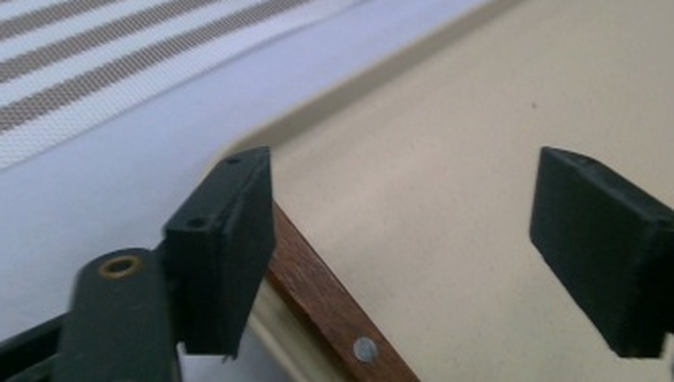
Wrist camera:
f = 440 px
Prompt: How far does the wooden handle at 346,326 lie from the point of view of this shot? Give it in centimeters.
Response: about 11.7 cm

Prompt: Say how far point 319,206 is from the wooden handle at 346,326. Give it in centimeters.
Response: about 4.5 cm

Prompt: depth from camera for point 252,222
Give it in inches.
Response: about 3.3 in

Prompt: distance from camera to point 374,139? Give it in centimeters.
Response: about 16.7 cm

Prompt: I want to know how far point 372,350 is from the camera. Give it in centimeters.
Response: about 11.4 cm

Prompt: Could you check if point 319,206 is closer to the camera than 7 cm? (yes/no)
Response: no

